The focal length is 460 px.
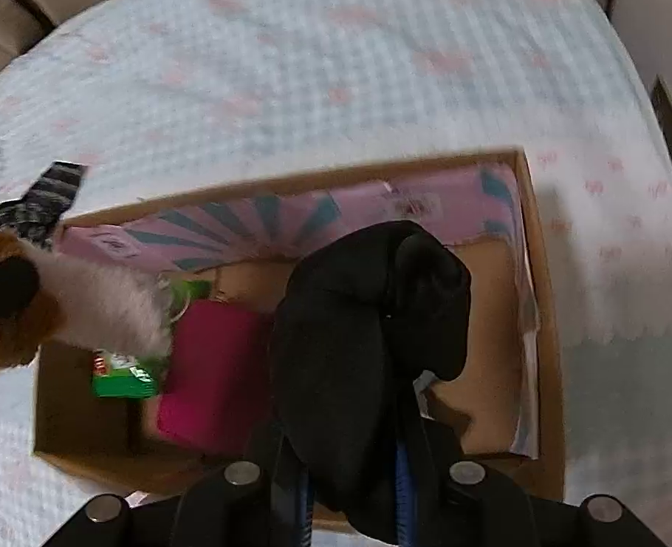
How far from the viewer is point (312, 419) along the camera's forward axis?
0.290ft

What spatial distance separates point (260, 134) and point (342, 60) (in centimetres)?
9.8

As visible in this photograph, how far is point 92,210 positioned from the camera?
419 millimetres

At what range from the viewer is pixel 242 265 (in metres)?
0.324

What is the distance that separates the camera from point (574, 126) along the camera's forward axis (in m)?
0.287

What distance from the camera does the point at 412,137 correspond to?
325 millimetres

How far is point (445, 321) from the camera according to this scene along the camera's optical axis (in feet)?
0.379

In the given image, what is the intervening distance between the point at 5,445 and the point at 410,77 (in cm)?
55.5

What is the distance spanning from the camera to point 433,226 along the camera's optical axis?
0.256 m

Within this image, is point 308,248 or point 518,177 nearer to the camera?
point 518,177

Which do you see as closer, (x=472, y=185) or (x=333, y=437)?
(x=333, y=437)

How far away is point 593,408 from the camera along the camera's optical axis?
0.756 feet

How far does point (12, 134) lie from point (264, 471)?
0.709m

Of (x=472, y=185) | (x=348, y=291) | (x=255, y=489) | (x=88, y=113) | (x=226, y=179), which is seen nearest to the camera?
(x=255, y=489)

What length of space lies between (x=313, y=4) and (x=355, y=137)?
0.174 meters

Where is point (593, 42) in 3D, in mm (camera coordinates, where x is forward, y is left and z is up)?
(300, -216, 194)

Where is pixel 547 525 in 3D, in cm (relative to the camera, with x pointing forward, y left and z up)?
(6.5, -3.7, -4.5)

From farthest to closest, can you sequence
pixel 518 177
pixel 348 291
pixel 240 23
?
pixel 240 23 > pixel 518 177 > pixel 348 291

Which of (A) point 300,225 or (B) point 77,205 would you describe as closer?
(A) point 300,225

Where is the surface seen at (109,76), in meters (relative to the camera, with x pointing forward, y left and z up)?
(0.476, 0.285, 0.243)

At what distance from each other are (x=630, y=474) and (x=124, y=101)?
0.576 metres

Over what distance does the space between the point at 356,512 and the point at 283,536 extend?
0.080ft

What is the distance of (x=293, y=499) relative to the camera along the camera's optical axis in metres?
0.075
